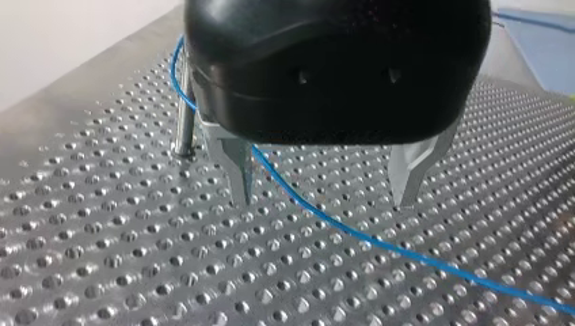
| the spot at (x=69, y=261) z distance from camera | 21 cm |
| camera proximity the spot at (x=318, y=288) vs the upright post at (x=183, y=128) | The spot at (x=318, y=288) |
| sensor-to-spot at (x=339, y=219) distance | 29 cm |
| depth of the spot at (x=166, y=48) | 49 cm |
| camera range to the spot at (x=503, y=97) | 65 cm |
| point-to-point distance the spot at (x=503, y=97)–the upright post at (x=183, y=128) | 54 cm |
